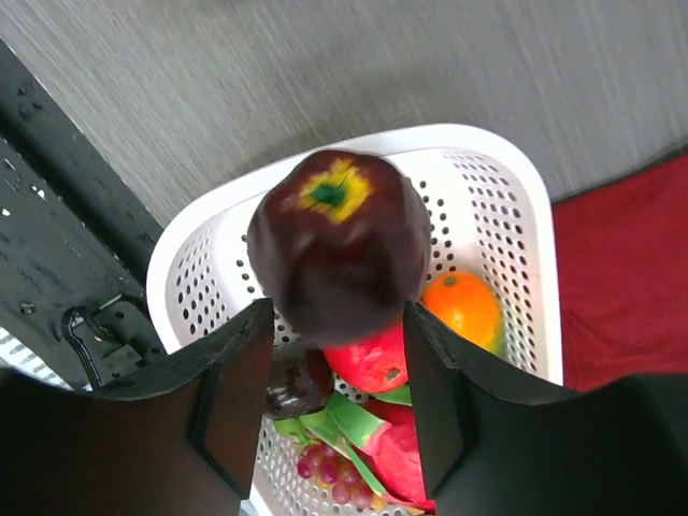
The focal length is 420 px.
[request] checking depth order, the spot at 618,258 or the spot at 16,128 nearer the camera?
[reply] The spot at 16,128 is nearer the lens.
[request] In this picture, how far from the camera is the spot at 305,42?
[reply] It's roughly 0.269 m from the lens.
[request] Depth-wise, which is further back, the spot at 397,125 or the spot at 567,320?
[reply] The spot at 567,320.
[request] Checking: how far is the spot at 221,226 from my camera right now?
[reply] Estimated at 0.302 m.
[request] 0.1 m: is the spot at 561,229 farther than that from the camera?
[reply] Yes
